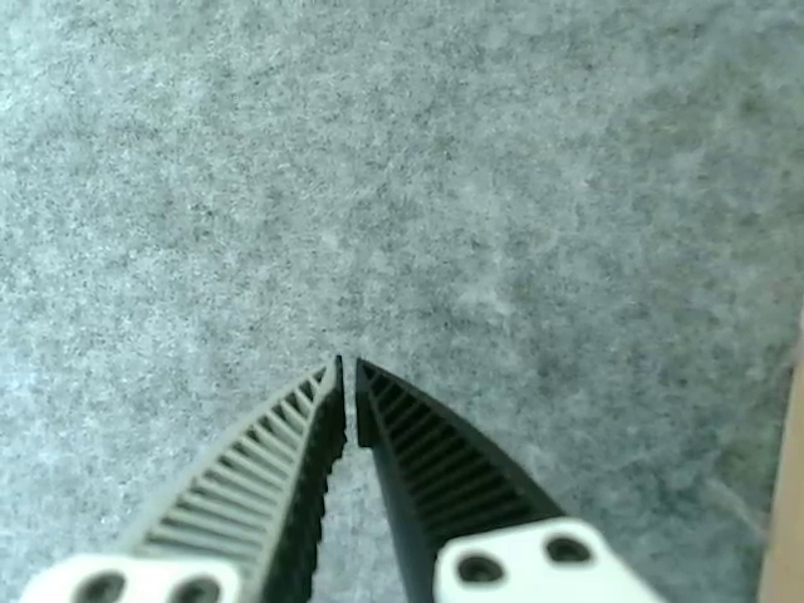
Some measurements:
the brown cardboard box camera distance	13.3 cm
